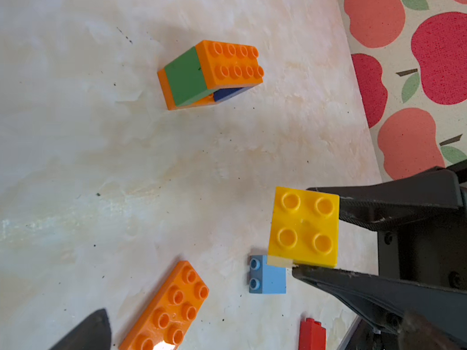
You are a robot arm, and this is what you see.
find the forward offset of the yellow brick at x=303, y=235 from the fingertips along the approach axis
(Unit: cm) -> 4.1 centimetres
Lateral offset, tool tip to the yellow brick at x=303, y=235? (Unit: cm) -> 2.1 centimetres right
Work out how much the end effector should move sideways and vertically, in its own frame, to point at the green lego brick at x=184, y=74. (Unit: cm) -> 5.4 centimetres left; 3.6 centimetres up
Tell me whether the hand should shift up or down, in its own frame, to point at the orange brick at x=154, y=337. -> down
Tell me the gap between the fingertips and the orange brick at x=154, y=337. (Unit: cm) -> 12.7 centimetres
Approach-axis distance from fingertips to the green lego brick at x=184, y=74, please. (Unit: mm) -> 170 millimetres
